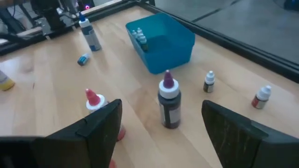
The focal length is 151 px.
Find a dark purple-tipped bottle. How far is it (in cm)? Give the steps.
Location: (169, 103)
Edge pixels: (158, 99), (181, 99)
Size in the image = 181 − 158 = 23 px
Real size ≈ 3.3 cm
Depth = focal length × real size ÷ size in the image = 151 × 3.3 ÷ 23 = 21.7 cm
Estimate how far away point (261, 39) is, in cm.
170.8
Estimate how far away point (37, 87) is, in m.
0.407
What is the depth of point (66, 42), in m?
0.568
